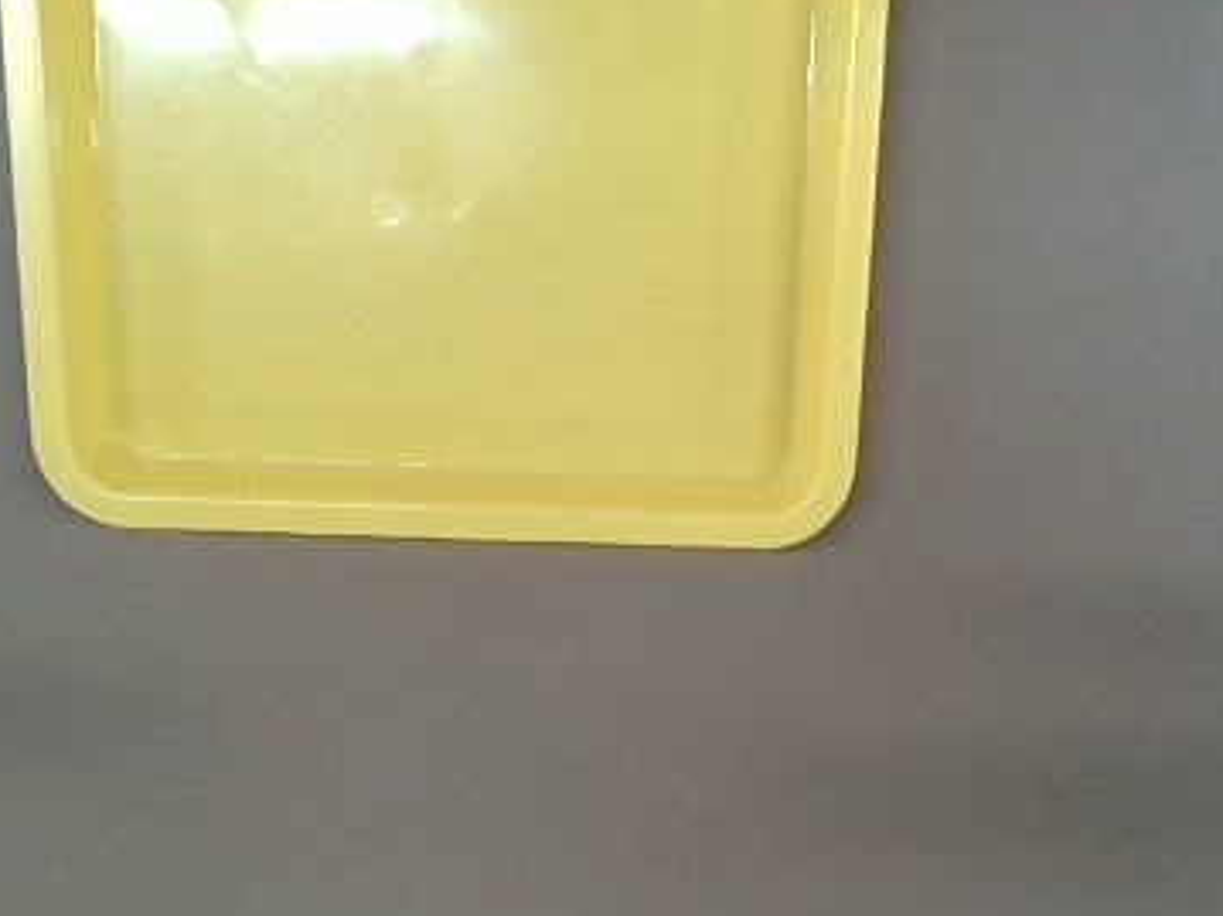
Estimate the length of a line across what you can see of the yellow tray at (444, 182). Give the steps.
Actual span ~ 33.7 cm
Edge pixels: (12, 167), (876, 210)
Span in the image = sqrt((876 - 12)**2 + (210 - 167)**2) = 865 px
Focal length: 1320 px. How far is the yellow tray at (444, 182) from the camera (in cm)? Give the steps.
Distance from the camera = focal length * actual span / span in the image = 1320 * 33.7 / 865 = 51.4 cm
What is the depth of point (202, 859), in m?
0.60
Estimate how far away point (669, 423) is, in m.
0.57
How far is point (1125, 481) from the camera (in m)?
0.58
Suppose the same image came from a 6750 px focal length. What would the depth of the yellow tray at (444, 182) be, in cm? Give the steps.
Distance from the camera = focal length * actual span / span in the image = 6750 * 33.7 / 865 = 263.0 cm
